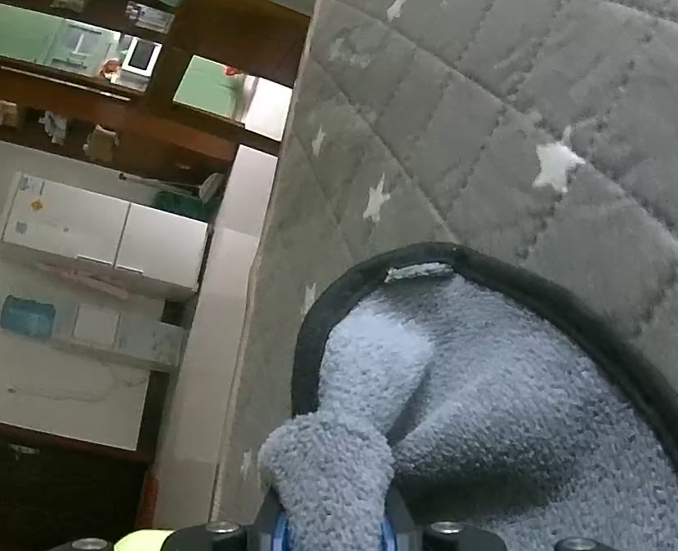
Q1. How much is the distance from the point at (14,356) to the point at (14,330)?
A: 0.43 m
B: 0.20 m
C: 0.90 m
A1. B: 0.20 m

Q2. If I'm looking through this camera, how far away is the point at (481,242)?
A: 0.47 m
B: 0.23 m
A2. B: 0.23 m

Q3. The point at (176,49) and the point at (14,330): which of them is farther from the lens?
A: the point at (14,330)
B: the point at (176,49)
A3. A: the point at (14,330)

